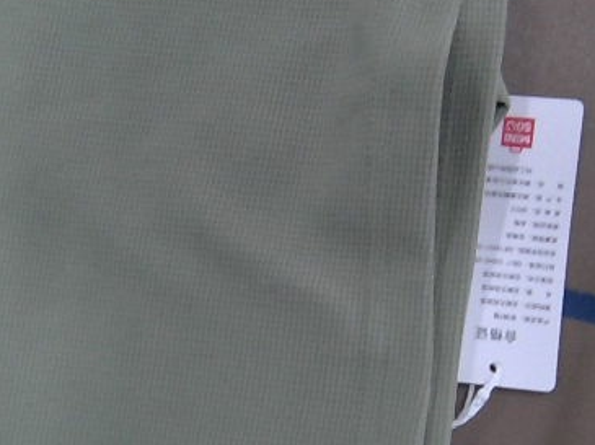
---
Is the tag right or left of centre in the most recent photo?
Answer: Right
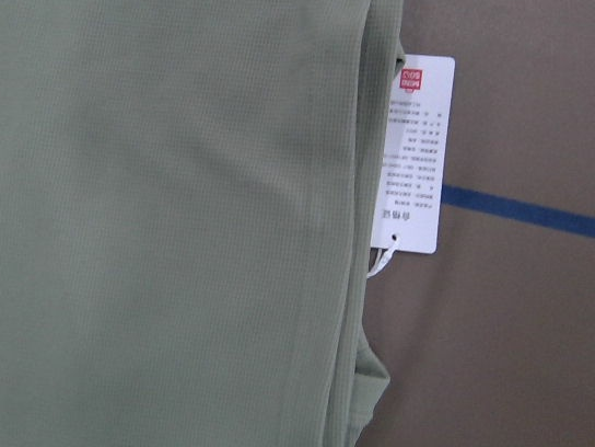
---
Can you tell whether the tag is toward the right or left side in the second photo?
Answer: Right
